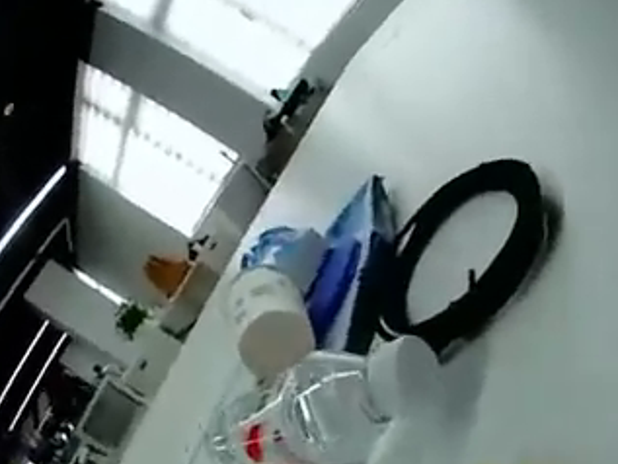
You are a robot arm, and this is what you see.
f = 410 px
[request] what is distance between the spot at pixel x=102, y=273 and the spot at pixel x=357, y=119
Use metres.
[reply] 5.999 m
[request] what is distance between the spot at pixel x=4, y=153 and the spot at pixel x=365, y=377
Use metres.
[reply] 4.490 m
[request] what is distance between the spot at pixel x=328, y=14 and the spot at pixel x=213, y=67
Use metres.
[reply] 1.215 m
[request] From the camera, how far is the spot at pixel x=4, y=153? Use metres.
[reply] 3.316 m
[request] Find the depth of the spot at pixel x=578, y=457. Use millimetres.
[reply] 105 mm
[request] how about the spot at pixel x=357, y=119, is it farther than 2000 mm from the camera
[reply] no
